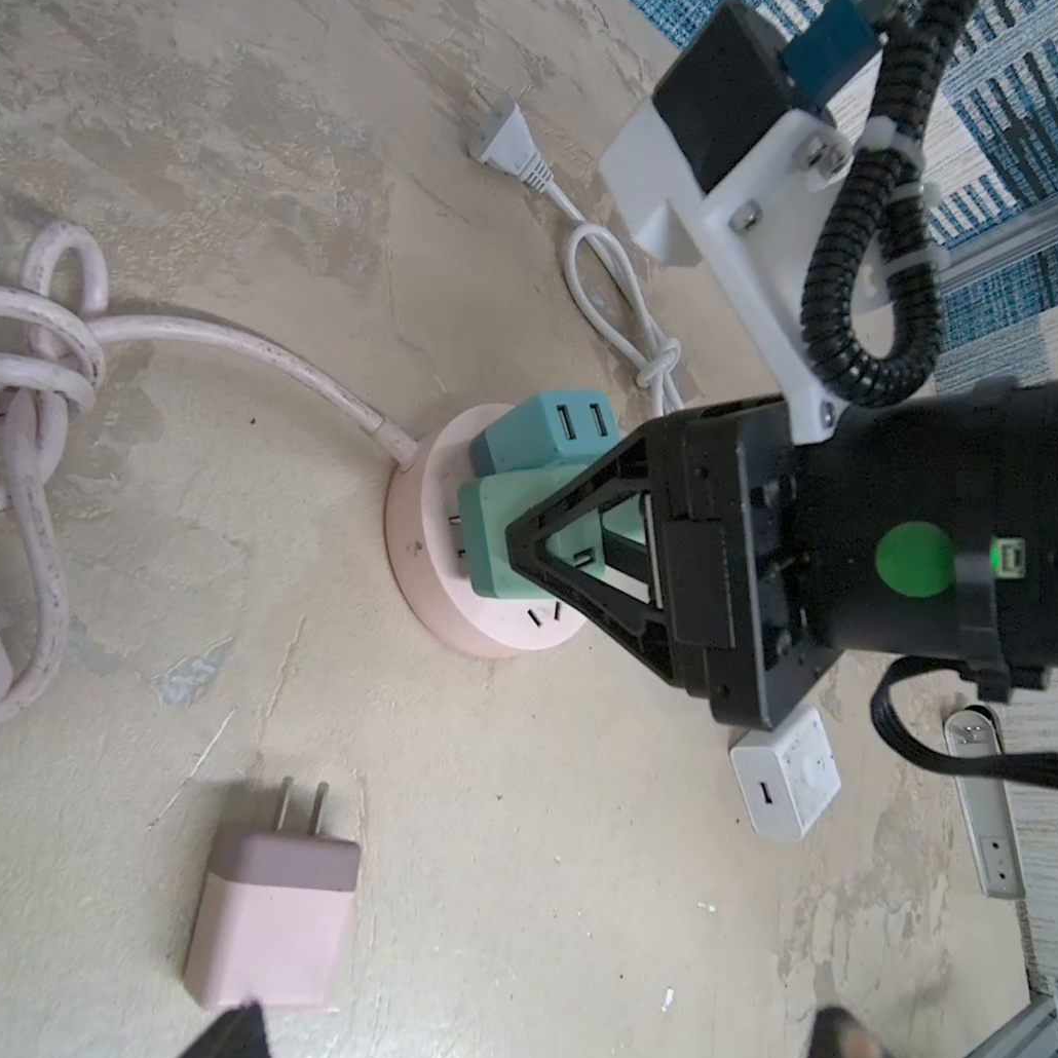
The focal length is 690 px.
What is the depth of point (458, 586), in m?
0.266
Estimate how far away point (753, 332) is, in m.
0.158
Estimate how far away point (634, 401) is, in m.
0.406
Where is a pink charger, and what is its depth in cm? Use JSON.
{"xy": [273, 917], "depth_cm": 20.5}
